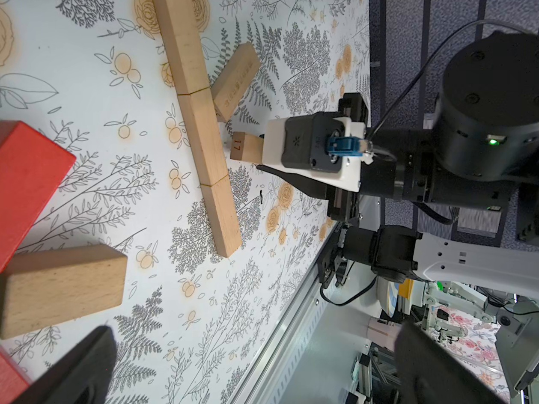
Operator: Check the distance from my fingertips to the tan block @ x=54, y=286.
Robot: About 112mm
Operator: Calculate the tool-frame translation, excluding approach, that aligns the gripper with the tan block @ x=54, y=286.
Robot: Left 100mm; down 25mm
